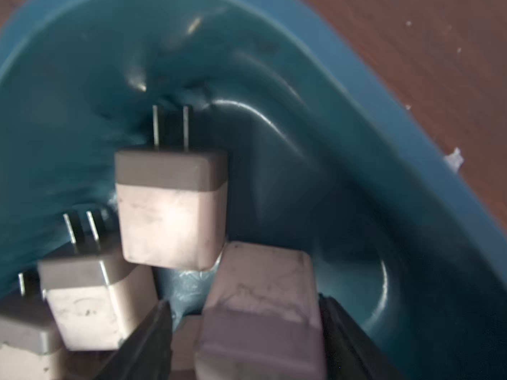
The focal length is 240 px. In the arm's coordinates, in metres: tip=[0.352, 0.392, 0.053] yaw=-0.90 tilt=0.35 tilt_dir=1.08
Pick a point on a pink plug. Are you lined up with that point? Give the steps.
Pink plug: pixel (258, 297)
Going straight down, the gripper lands at: (243, 317)
Gap right in the picture ~ 0.005 m
Gap up in the picture ~ 0.015 m
Picture right, in the arm's axes = (cos(yaw), sin(yaw)) = (cos(-0.90), sin(-0.90)) = (0.622, -0.783)
Picture up, in the arm's axes = (-sin(yaw), cos(yaw)) = (0.783, 0.622)
Move = gap right * picture right + gap up * picture up = 0.005 * (0.622, -0.783) + 0.015 * (0.783, 0.622) = (0.015, 0.005) m
New position = tip + move = (0.352, 0.392) + (0.015, 0.005) = (0.367, 0.397) m
Length of the move = sqrt(0.015**2 + 0.005**2) = 0.016 m
Lined up (within 0.02 m)? 0.016 < 0.02, so yes
